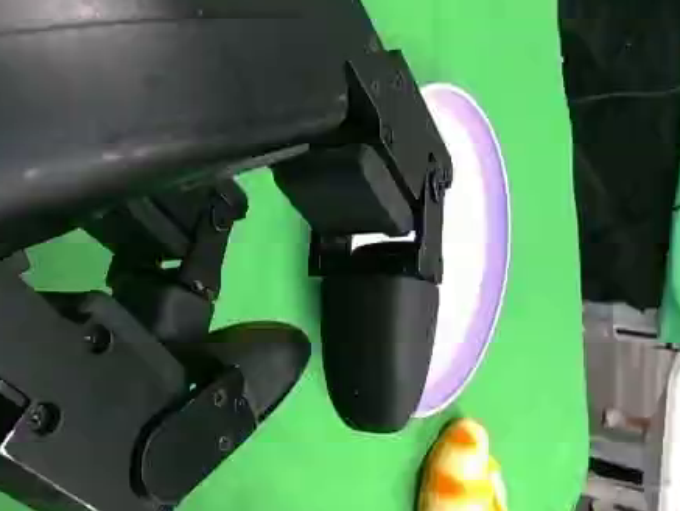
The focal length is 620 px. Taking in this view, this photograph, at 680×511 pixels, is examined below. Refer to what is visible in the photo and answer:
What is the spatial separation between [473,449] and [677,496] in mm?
944

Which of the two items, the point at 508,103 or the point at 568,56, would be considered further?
the point at 568,56

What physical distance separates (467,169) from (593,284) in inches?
28.99

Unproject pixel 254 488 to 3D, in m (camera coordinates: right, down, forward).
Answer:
(-0.040, 0.110, 0.282)

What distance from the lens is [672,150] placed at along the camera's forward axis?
887mm

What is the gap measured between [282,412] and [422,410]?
0.107m

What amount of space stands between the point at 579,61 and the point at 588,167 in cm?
16.3

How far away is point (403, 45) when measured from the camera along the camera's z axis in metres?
0.362

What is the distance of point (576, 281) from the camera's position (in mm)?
684

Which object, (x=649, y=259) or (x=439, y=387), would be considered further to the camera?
(x=649, y=259)

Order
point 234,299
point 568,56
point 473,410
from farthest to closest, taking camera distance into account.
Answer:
1. point 568,56
2. point 473,410
3. point 234,299

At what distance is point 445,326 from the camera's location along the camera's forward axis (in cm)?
41.6

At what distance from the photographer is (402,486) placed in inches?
15.64

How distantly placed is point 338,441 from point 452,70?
25.0cm

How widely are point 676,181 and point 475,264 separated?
24.97 inches

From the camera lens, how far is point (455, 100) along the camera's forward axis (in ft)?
1.206

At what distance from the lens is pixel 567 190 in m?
0.626

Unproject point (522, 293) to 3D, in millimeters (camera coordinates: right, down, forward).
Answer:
(164, 35, 549)

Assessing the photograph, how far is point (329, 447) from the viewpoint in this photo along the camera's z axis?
329 millimetres

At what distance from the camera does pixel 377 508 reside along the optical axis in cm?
37.3

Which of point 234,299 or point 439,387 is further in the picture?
point 439,387

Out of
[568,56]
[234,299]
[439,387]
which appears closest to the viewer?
[234,299]

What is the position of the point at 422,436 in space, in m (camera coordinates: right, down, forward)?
(0.057, 0.126, 0.415)
